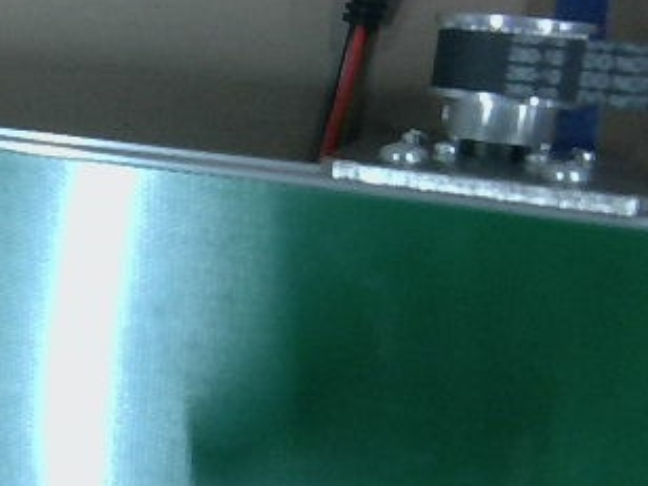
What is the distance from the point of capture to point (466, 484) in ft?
0.519

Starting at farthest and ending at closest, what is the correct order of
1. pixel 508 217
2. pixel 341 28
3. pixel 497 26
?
pixel 341 28 > pixel 497 26 > pixel 508 217

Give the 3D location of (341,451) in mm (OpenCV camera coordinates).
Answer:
(3, 35, 162)

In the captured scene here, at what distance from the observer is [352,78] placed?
0.213 meters

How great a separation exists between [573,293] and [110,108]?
125mm

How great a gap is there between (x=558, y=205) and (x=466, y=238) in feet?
0.046

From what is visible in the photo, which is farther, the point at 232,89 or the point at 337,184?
the point at 232,89

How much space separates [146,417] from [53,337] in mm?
22

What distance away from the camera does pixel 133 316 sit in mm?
165

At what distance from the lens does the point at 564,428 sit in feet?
0.502

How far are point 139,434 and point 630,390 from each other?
3.17 inches

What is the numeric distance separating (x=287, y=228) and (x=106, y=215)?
32mm

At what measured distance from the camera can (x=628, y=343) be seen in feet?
0.488

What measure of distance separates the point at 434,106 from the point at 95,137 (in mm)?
80

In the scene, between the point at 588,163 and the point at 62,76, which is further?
the point at 62,76

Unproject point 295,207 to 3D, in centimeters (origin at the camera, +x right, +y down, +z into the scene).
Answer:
(-0.5, -0.6, 15.6)

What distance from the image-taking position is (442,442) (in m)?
0.158

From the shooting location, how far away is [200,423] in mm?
166

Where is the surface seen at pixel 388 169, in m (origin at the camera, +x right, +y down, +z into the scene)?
(0.010, -0.011, 0.154)

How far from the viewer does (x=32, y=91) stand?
0.764ft

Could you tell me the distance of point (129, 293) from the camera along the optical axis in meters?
0.164

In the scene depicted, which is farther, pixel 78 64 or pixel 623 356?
pixel 78 64

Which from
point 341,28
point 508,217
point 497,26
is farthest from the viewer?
point 341,28
